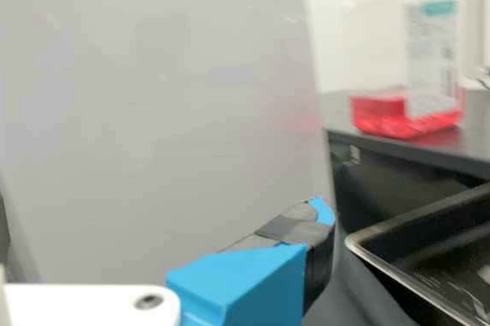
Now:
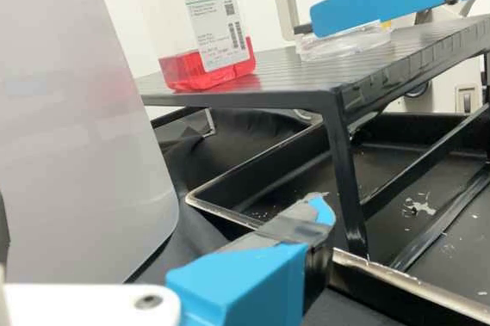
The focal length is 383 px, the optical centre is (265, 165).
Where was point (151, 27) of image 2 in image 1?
[350, 63]
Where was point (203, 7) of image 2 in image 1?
[420, 49]
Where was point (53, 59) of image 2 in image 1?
[260, 90]
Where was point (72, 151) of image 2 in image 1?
[258, 180]
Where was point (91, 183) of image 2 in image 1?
[268, 214]
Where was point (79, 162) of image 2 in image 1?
[262, 191]
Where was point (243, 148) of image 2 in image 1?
[394, 189]
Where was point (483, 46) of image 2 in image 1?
out of view
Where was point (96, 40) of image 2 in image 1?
[297, 74]
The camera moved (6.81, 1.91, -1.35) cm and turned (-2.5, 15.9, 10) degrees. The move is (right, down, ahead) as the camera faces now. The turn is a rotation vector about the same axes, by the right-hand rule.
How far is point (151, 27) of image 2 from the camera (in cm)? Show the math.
Same point in image 1: (350, 63)
Lens distortion: small
Without the rotation = (350, 63) rotated by (2.5, -15.9, -10) degrees = (223, 43)
Disparity in x = 223 − 151 = 72 px
Pixels from centre = 223 − 265 = -42 px
Depth = (focal length × move right − pixels from centre × move ahead) ÷ disparity = (383 × 6.81 − (-42) × (-1.35)) ÷ 72 = (2608.23 − 56.7) ÷ 72 = 2551.53 ÷ 72 = 35.4 cm
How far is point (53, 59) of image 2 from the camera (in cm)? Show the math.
Same point in image 1: (260, 90)
Lens distortion: too large to triangulate
Estimated depth ≈ 31.4 cm
